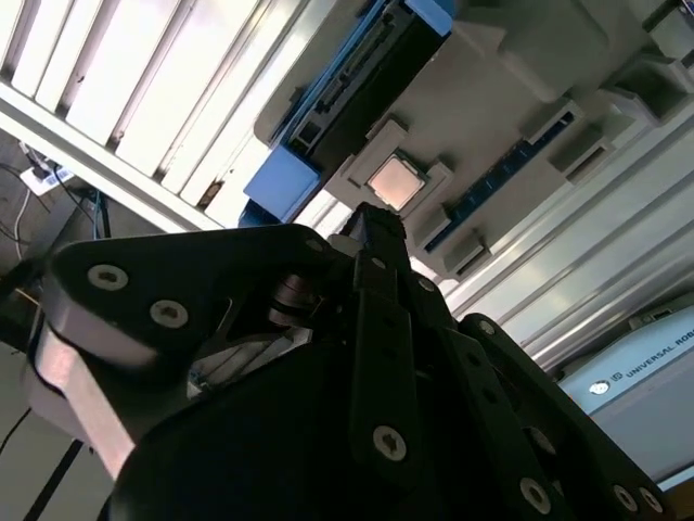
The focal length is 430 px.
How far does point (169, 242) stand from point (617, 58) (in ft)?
1.030

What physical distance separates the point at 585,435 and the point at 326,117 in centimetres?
12.9

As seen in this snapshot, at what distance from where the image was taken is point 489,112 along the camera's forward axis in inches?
11.80

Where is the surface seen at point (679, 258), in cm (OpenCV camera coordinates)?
(28.9, 0.0, 36.8)

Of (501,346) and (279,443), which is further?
(501,346)

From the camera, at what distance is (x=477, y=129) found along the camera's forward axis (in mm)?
306

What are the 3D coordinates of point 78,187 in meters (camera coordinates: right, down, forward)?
(-0.754, -0.202, 1.207)

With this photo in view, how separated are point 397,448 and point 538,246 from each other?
341 mm

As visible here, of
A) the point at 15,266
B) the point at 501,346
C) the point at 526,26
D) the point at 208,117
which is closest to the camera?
the point at 501,346

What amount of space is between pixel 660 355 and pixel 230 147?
1.336ft

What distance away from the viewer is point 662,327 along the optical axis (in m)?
0.364

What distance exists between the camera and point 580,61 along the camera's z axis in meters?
0.157

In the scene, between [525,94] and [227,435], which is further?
[525,94]

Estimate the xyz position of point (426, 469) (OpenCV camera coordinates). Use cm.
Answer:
(1.3, 3.3, 6.8)

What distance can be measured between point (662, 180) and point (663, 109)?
0.090 meters

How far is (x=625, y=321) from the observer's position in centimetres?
40.4

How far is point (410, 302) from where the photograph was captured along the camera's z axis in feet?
0.373

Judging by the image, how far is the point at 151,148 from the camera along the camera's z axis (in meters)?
0.330

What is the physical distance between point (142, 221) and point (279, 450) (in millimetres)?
1367

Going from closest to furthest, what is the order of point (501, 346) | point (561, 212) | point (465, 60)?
point (501, 346) → point (465, 60) → point (561, 212)

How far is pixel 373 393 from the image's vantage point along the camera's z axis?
73mm

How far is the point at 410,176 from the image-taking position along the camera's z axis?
31.6 centimetres

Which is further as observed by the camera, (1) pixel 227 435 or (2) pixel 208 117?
(2) pixel 208 117
